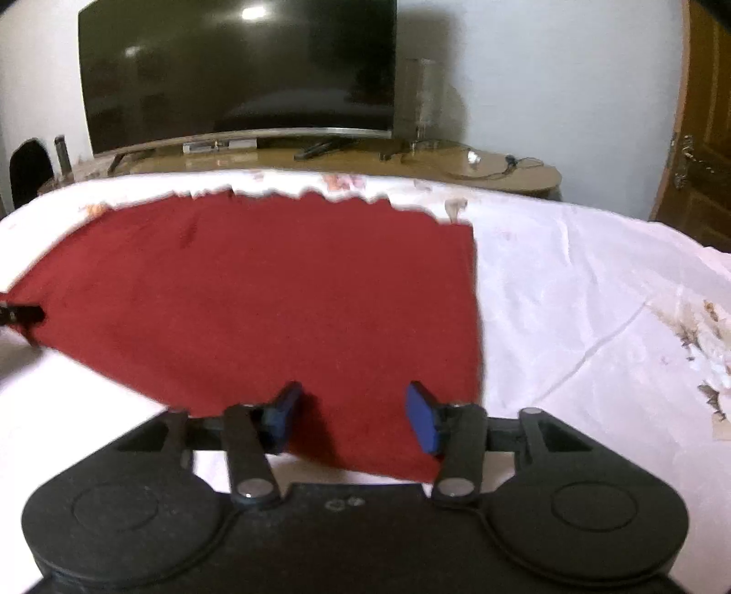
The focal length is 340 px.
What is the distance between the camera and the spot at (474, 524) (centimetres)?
4.7 cm or so.
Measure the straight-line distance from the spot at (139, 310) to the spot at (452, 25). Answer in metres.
About 1.117 m apart.
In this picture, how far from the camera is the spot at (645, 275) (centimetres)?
About 28.0 cm.
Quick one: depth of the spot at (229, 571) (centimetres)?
It's 3.6 cm away.
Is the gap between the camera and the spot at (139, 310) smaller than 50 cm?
Yes
